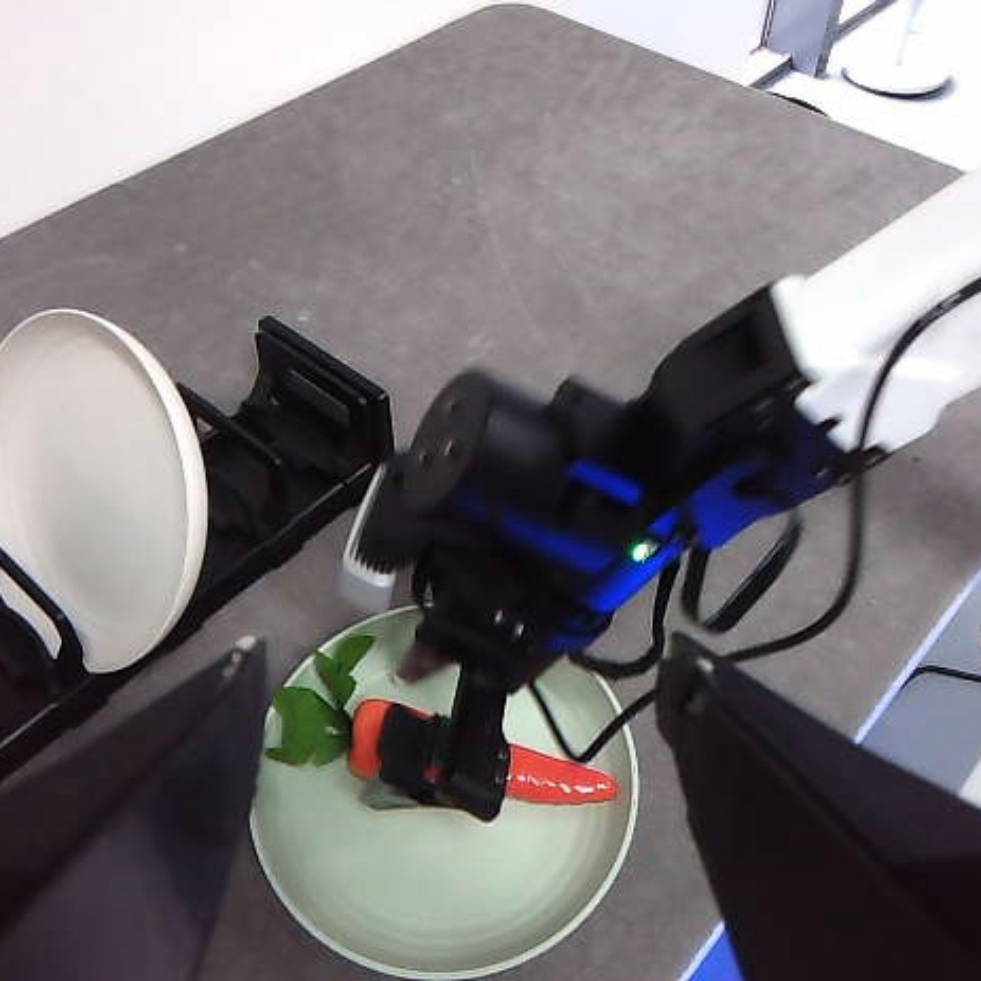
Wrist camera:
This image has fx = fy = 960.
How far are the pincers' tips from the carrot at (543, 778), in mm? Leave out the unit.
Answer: 392
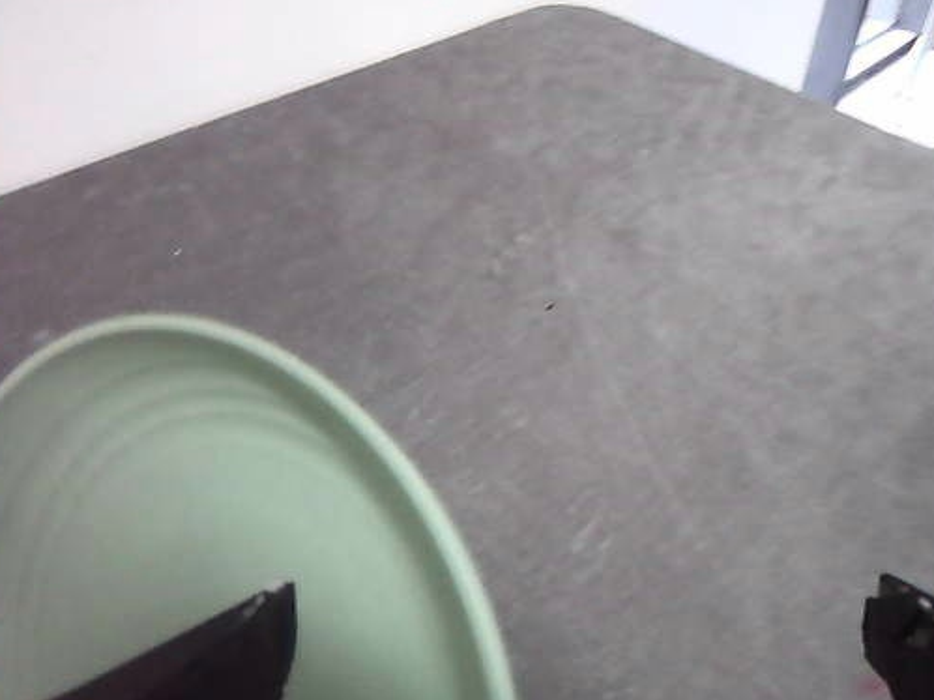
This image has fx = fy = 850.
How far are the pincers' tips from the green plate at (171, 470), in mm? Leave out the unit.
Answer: 143
